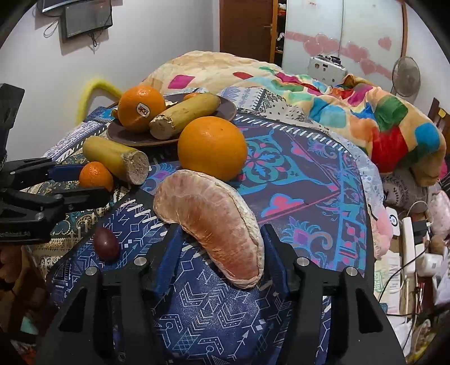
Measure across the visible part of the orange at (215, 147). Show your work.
Real size ≈ 6.0 cm
Edge pixels: (179, 136), (246, 157)
Size in the image = sqrt((246 - 179)^2 + (157 - 136)^2) = 70 px
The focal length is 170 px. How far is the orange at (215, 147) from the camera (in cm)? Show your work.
Depth = focal length * real size / size in the image = 170 * 6.0 / 70 = 14.6 cm
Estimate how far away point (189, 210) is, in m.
0.114
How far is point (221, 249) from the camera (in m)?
0.101
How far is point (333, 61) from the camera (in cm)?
103.7
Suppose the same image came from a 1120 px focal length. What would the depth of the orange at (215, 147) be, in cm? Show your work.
Depth = focal length * real size / size in the image = 1120 * 6.0 / 70 = 96.0 cm
